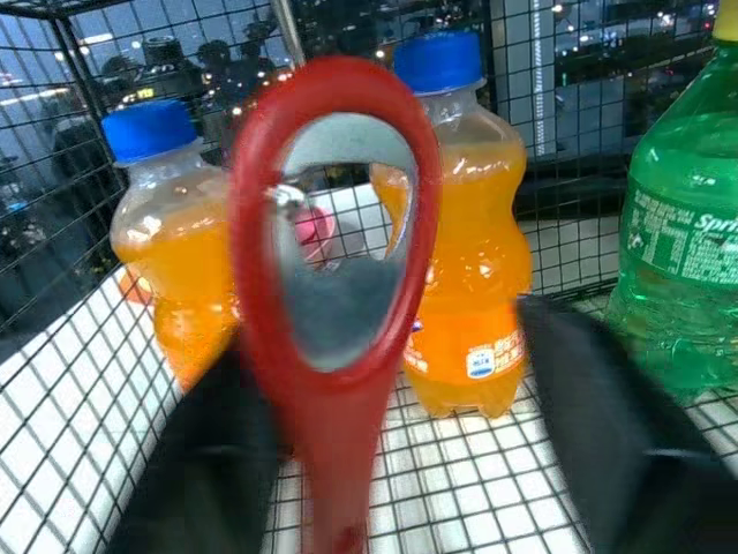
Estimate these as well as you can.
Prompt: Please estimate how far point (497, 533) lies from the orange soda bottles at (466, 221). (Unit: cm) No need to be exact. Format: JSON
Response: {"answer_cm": 12}

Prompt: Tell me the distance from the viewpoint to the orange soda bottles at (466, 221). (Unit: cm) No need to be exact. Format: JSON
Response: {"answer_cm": 17}

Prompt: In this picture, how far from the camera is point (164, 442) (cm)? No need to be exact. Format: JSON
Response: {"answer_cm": 6}

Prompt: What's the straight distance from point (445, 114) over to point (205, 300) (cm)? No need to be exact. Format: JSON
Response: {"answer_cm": 12}

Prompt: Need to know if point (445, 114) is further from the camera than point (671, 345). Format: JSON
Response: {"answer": false}

